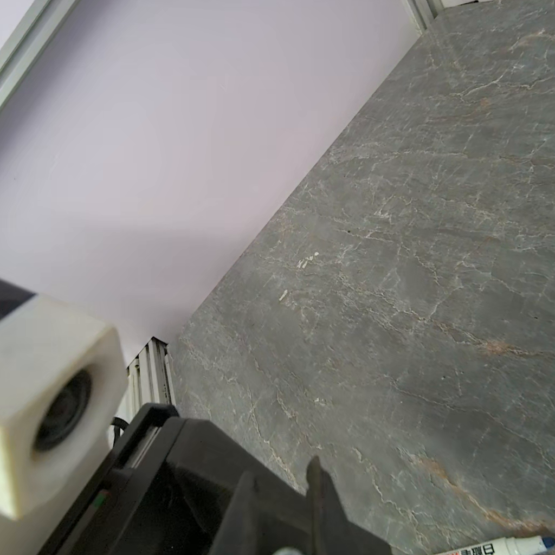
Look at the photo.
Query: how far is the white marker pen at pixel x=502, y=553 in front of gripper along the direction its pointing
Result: 2.5 in
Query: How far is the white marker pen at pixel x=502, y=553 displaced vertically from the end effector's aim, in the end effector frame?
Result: down 5.7 in
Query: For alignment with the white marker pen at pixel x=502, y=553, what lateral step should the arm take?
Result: right 5.2 in
